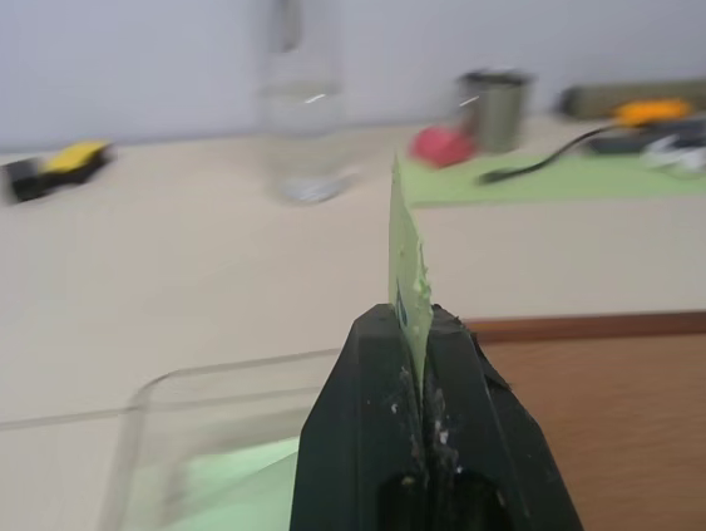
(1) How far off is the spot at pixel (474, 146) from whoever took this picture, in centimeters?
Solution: 52.3 centimeters
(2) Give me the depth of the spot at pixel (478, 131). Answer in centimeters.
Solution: 51.9 centimeters
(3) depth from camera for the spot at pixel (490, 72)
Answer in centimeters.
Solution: 57.8 centimeters
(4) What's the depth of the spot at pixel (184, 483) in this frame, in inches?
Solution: 8.5 inches
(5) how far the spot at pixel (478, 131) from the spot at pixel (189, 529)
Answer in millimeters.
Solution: 452 millimeters
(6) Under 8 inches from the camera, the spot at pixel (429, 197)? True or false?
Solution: false
